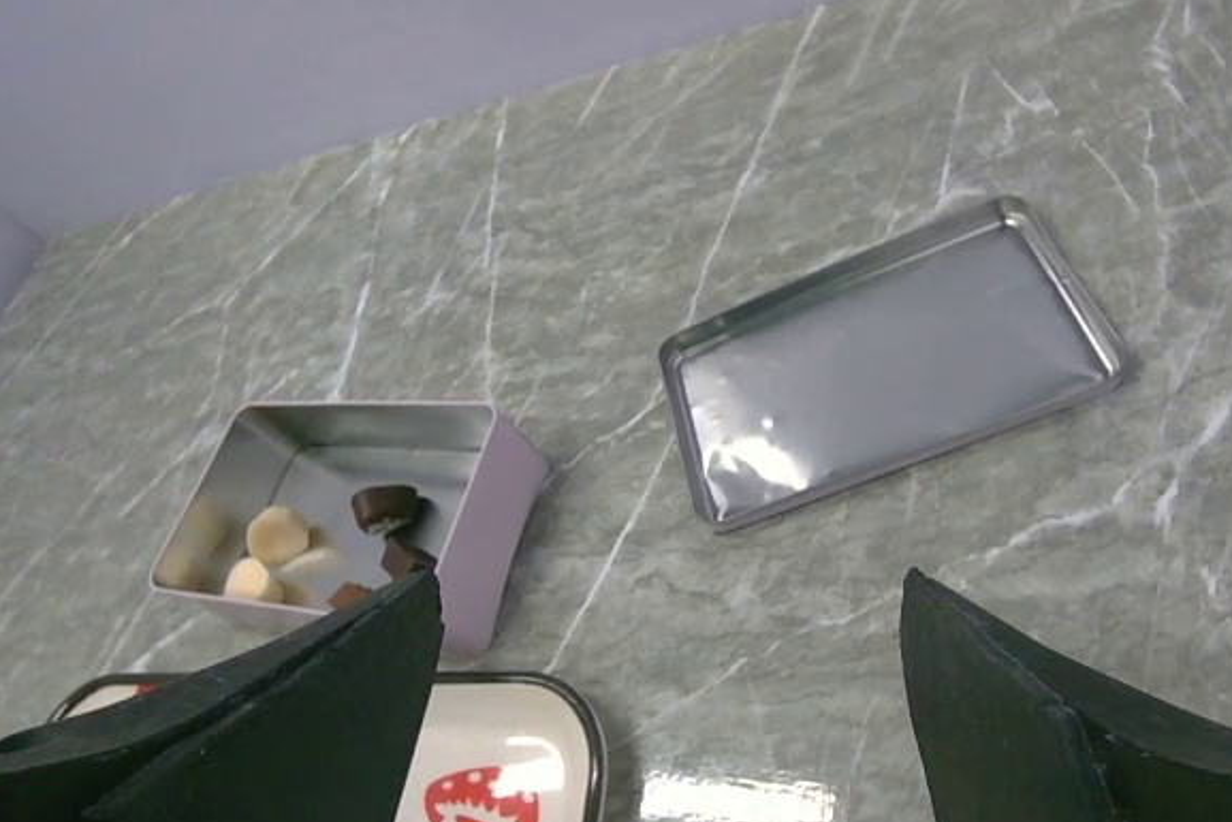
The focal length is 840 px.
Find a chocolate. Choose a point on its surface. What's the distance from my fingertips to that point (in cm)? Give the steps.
Where the fingertips would meet: pixel (665, 594), depth ~ 14.9 cm
Chocolate: pixel (383, 507), depth ~ 43.5 cm
Forward = object depth - fingertip depth = 43.5 - 14.9 = 28.6 cm
Right of the fingertips ~ -15.7 cm
Down from the fingertips ~ -0.9 cm
Distance = sqrt(forward**2 + right**2 + down**2) = sqrt(28.6**2 + (-15.7)**2 + (-0.9)**2) = 32.6 cm
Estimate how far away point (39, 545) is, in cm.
57.6
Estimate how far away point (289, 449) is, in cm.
50.8
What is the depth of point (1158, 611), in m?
0.299
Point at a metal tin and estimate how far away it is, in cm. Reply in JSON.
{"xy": [306, 457], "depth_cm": 50.8}
